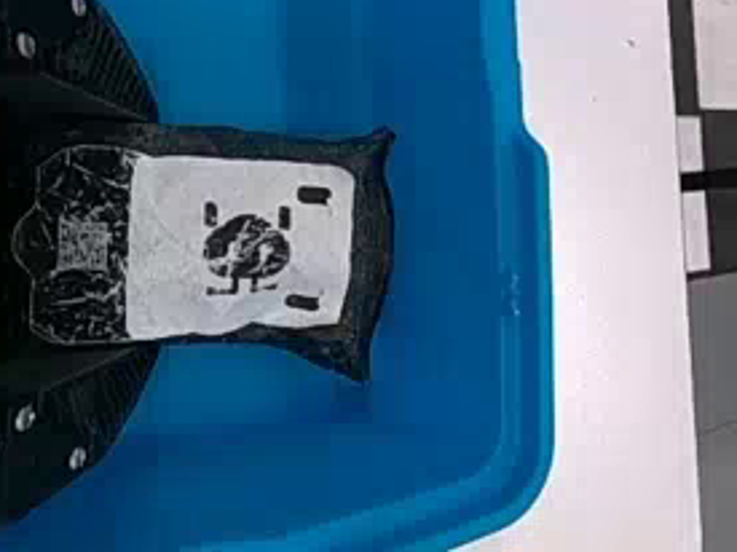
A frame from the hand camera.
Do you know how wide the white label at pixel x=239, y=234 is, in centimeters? Maybe 7.1 centimeters.
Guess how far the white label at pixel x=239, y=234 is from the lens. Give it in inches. Maybe 7.1 inches.
